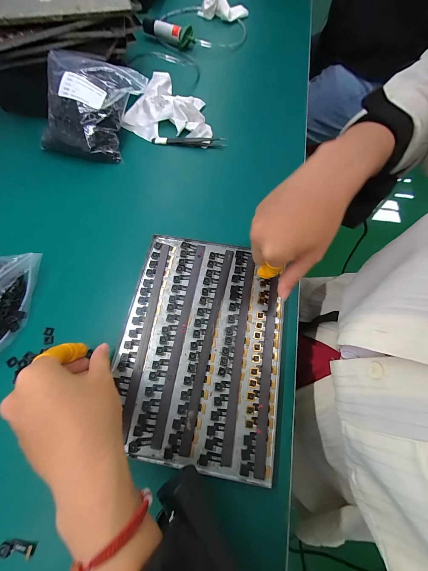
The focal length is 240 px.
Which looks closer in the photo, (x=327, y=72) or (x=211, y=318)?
(x=211, y=318)

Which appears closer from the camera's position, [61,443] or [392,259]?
[61,443]

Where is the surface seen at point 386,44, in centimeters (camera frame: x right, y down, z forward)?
(52.1, -73.1, 72.9)

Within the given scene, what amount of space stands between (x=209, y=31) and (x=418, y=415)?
0.837 meters

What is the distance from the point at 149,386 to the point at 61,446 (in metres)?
0.105

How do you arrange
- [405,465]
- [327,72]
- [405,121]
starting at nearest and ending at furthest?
1. [405,465]
2. [405,121]
3. [327,72]

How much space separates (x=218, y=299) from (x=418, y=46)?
43.64 inches

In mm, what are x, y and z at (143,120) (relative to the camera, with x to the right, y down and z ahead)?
(-123, -290, 423)

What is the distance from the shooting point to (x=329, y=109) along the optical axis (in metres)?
0.740

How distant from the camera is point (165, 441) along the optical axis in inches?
9.37

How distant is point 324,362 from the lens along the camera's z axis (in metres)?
0.287

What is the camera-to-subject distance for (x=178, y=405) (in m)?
0.250

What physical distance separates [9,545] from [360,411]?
0.319 m

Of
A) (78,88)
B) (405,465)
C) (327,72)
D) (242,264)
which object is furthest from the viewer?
(327,72)

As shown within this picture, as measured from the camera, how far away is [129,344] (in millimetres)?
274

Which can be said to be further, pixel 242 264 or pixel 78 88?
pixel 78 88

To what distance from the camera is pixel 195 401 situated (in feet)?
0.827

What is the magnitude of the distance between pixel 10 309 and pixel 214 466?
0.287 metres

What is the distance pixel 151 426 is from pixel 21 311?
204mm

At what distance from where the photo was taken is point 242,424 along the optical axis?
243 millimetres

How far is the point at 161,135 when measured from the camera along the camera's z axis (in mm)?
408

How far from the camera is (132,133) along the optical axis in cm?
41.7

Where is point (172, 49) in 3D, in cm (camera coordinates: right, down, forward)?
(-9.1, -51.1, 52.2)
